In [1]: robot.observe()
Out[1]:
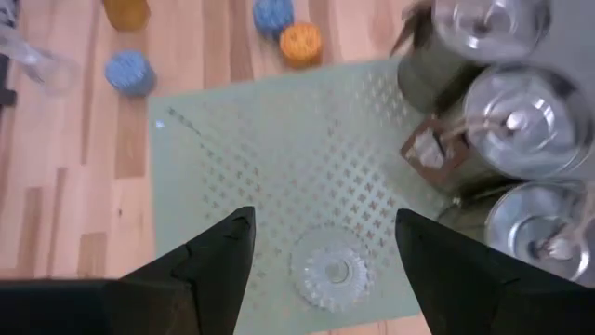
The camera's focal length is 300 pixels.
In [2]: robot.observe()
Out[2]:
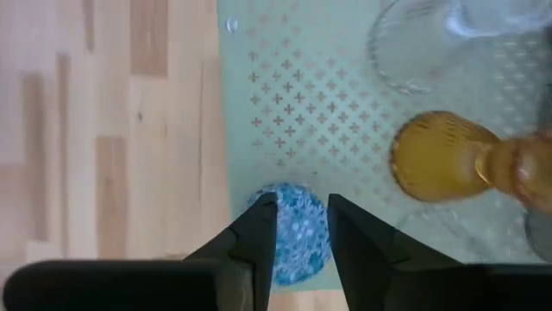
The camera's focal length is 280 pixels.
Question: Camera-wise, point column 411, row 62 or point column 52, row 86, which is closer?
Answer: point column 411, row 62

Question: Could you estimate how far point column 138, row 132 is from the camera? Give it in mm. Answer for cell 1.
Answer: 453

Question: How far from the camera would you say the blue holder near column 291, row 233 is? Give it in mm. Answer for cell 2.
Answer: 189

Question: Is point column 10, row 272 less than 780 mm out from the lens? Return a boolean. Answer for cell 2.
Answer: True

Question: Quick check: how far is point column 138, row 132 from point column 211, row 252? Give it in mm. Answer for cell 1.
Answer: 450

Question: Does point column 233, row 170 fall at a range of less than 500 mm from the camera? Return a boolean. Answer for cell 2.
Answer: True

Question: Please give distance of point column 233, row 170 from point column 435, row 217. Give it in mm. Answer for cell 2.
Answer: 155

